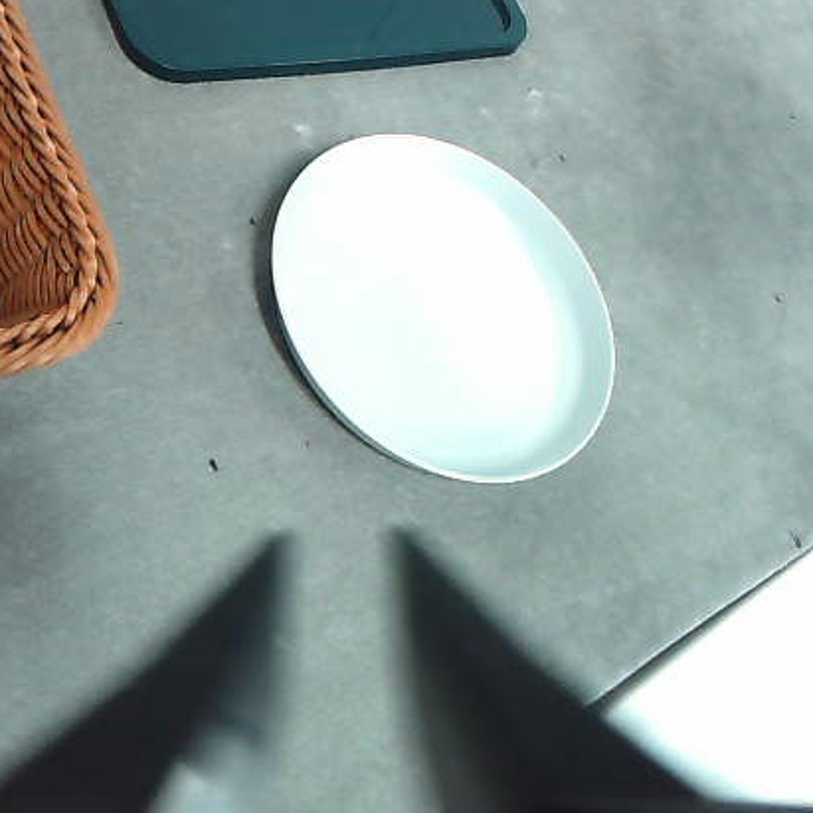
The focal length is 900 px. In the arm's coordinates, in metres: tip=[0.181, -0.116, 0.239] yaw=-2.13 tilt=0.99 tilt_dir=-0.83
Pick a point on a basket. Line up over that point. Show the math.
Basket: at (32, 200)
Going straight down, the gripper lands at: (97, 773)
Offset right in the image ≈ -0.059 m
Offset up in the image ≈ 0.175 m
Image right, in the arm's axes = (cos(yaw), sin(yaw)) = (cos(-2.13), sin(-2.13)) = (-0.531, -0.848)
Image up, in the arm's axes = (-sin(yaw), cos(yaw)) = (0.848, -0.531)
Move = offset right · image right + offset up · image up = -0.059 · (-0.531, -0.848) + 0.175 · (0.848, -0.531) = (0.180, -0.043) m
Goal = tip + move = (0.181, -0.116) + (0.180, -0.043) = (0.361, -0.159) m
Length of the move = √(0.180² + (-0.043)²) = 0.185 m
Lined up to begin with (within 0.02 m)? 0.185 ≥ 0.02, so no
